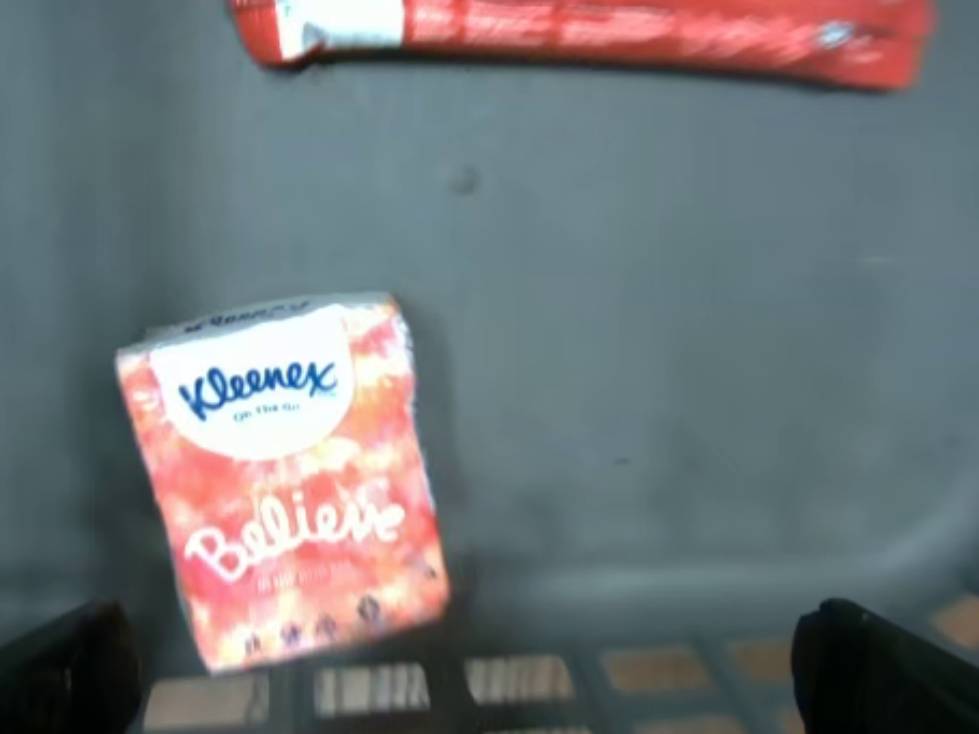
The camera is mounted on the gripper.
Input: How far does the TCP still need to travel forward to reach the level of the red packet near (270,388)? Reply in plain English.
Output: The gripper's remaining advance to be level with the red packet near (270,388) is 4.9 centimetres.
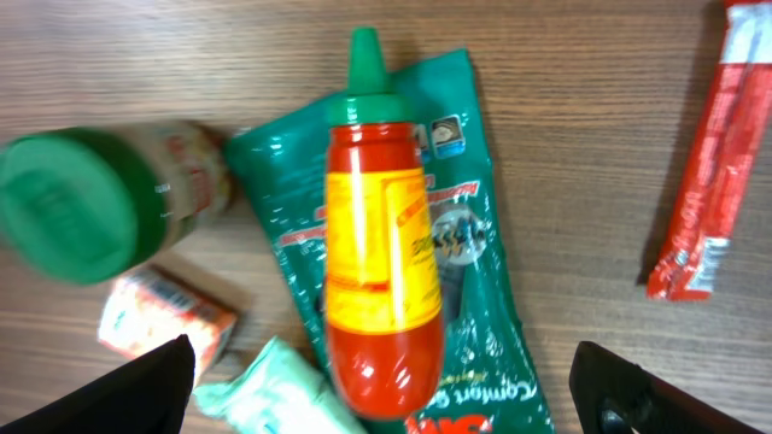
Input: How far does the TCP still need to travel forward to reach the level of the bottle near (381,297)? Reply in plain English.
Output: The gripper's remaining advance to be level with the bottle near (381,297) is 7.1 centimetres.
